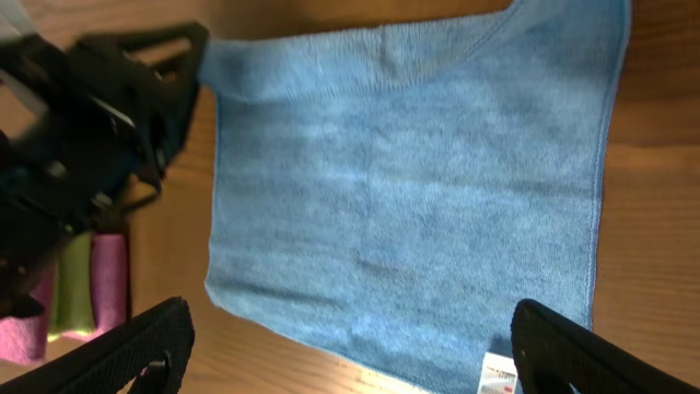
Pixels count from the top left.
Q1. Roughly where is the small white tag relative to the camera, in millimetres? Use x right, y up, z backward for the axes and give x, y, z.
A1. (97, -112, -223)

